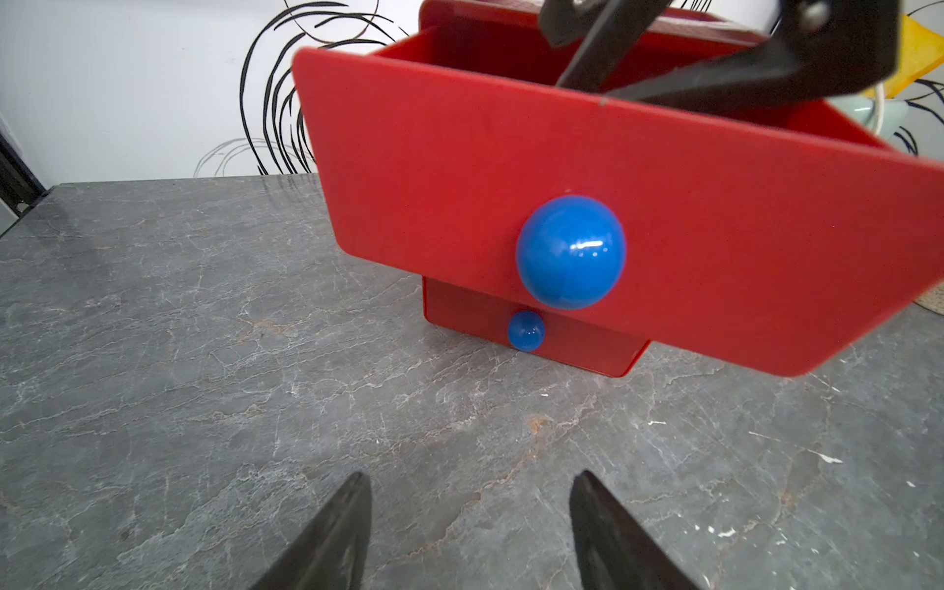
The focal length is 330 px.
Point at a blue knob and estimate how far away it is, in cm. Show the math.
Location: (572, 252)
Edge pixels: (571, 196), (571, 310)
Apparent size = 310 − 196 = 114 px
Actual size ≈ 3.1 cm
Depth = focal length × actual size ÷ apparent size = 330 × 3.1 ÷ 114 = 9.0 cm
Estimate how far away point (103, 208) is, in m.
0.395
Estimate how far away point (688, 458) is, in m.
0.251
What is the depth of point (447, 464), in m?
0.233
